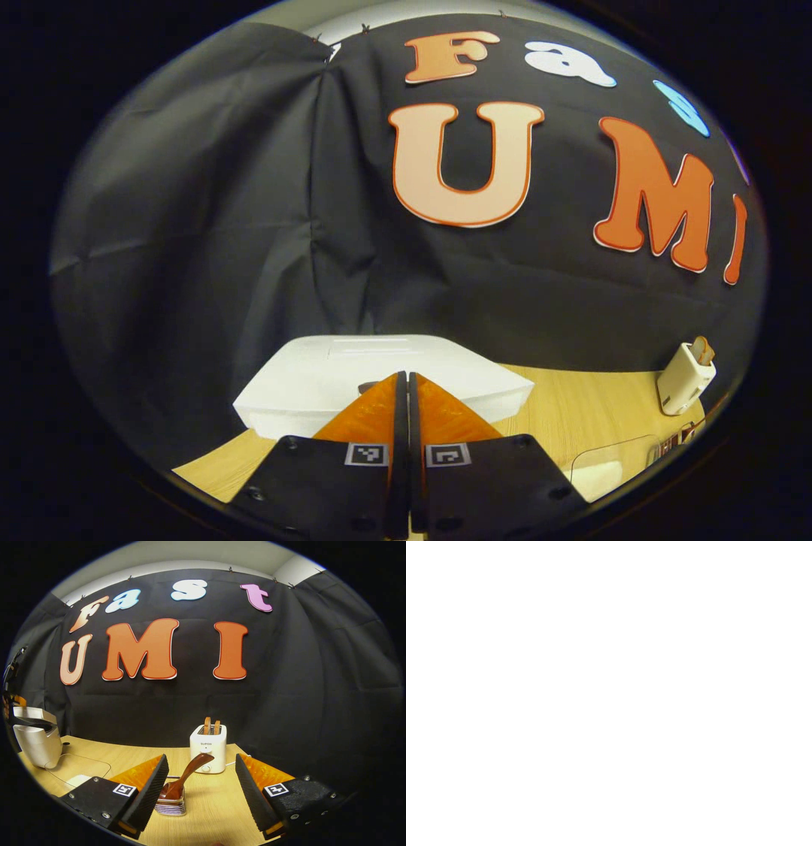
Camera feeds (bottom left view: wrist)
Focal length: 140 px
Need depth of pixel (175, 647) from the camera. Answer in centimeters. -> Approximately 54.3 centimeters
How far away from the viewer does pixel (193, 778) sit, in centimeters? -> Approximately 36.9 centimeters
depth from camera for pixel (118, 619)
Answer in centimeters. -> Approximately 49.0 centimeters
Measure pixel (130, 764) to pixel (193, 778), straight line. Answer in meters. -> Approximately 0.270 meters
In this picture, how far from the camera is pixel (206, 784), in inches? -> Approximately 13.3 inches
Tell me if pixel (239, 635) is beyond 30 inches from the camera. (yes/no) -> No
